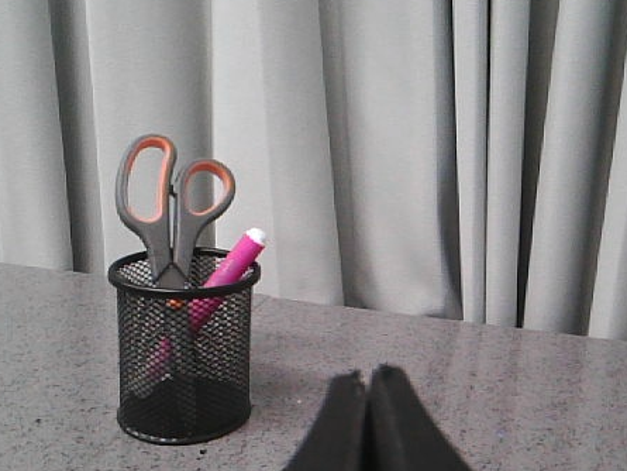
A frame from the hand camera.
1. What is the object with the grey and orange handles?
It is a pair of scissors.
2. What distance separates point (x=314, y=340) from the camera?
567mm
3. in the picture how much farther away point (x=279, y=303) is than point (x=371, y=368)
129mm
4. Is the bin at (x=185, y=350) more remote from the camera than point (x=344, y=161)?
No
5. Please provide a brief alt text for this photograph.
Desk organiser holding stationery before grey curtains
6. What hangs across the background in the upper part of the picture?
Light grey curtains
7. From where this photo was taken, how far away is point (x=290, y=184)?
640mm
